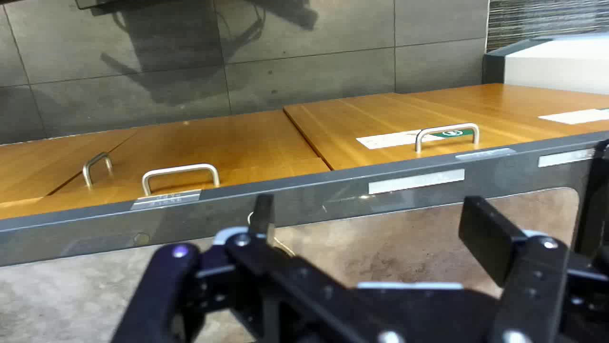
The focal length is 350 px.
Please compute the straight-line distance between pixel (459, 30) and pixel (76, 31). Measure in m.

1.270 meters

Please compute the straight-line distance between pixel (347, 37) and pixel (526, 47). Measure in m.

0.645 meters

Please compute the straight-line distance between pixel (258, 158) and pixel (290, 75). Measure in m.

0.649 meters

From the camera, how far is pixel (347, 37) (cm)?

119.5 centimeters

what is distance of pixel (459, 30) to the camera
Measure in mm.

1265 millimeters

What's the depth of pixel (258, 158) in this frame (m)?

0.629 meters

